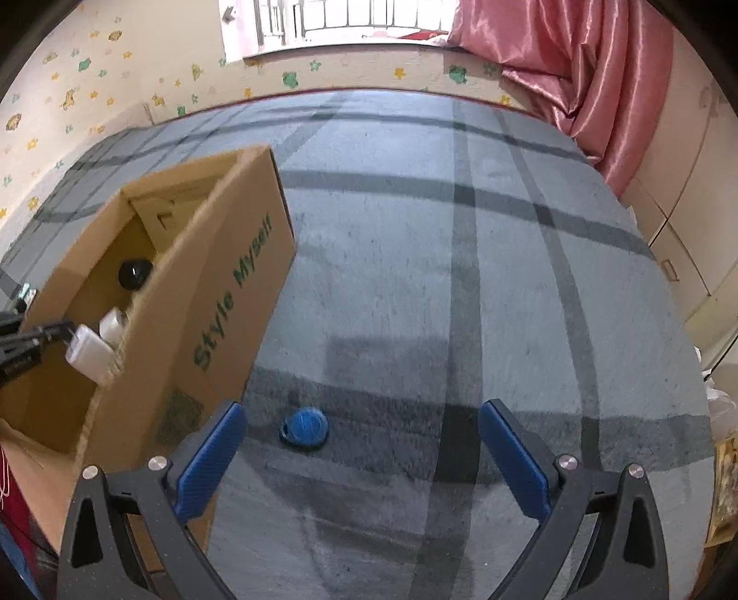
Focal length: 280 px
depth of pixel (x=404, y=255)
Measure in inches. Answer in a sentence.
I'd estimate 10.4 in.
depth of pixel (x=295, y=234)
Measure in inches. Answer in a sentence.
I'd estimate 11.3 in.
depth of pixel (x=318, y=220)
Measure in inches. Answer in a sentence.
I'd estimate 11.9 in.
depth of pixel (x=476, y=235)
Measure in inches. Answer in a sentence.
I'd estimate 11.1 in.
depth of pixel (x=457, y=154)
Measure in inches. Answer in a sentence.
I'd estimate 15.8 in.
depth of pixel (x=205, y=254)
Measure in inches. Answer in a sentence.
I'd estimate 5.4 in.
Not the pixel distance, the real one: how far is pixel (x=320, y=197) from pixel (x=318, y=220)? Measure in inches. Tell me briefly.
Looks like 1.9 in.
